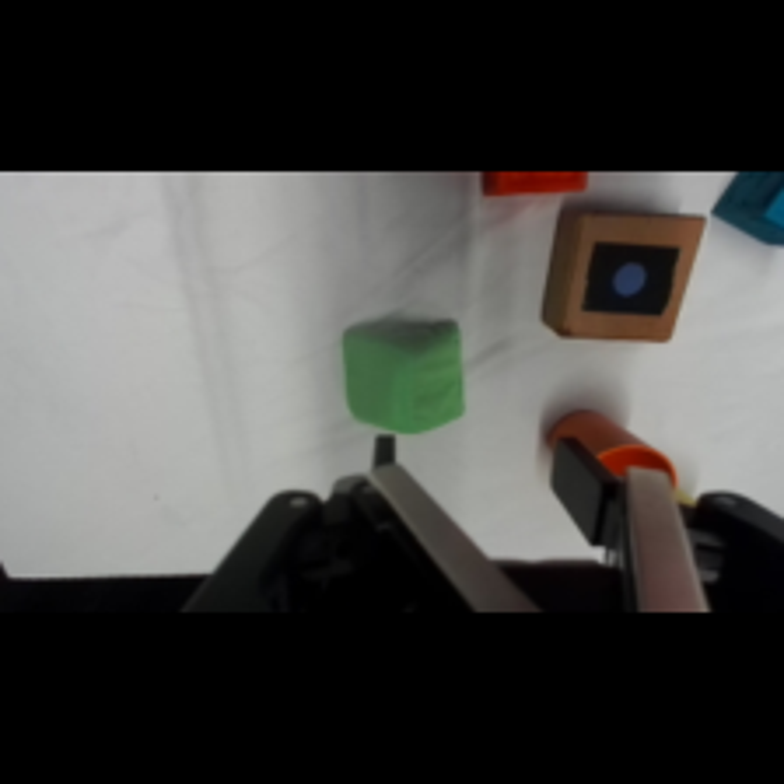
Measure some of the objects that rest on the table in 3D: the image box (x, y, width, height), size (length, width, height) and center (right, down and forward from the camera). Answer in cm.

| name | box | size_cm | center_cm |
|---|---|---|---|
| brown wooden block | [542, 214, 165, 129] | [9.1, 8.5, 3.9] | [16.6, -8.6, 31.9] |
| green block | [343, 322, 123, 112] | [9.8, 8.2, 4.7] | [1.1, -1.2, 34.6] |

